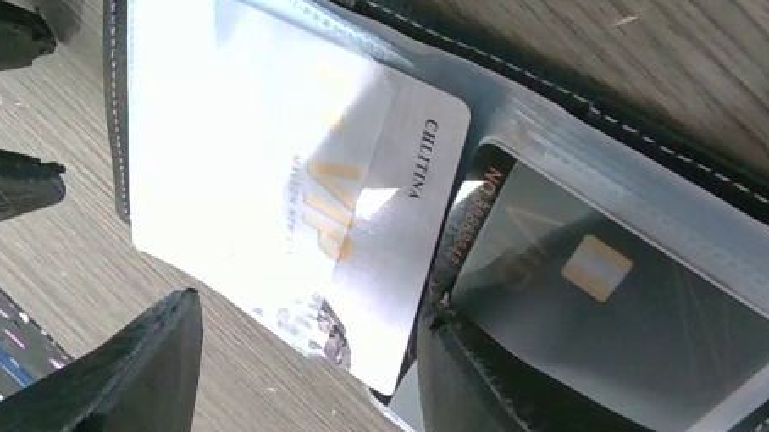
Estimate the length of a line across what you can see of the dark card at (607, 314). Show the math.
Physical size ≈ 5.4 cm
Opposite edges: (456, 219), (732, 393)
Size in the image = sqrt((732 - 456)^2 + (393 - 219)^2) = 326 px
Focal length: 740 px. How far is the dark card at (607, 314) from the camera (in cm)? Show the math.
Depth = focal length * physical size / size in the image = 740 * 5.4 / 326 = 12.3 cm
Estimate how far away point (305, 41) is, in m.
0.130
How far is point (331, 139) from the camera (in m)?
0.139
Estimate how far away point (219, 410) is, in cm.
26.5
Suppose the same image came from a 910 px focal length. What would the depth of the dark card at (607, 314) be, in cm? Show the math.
Depth = focal length * physical size / size in the image = 910 * 5.4 / 326 = 15.1 cm
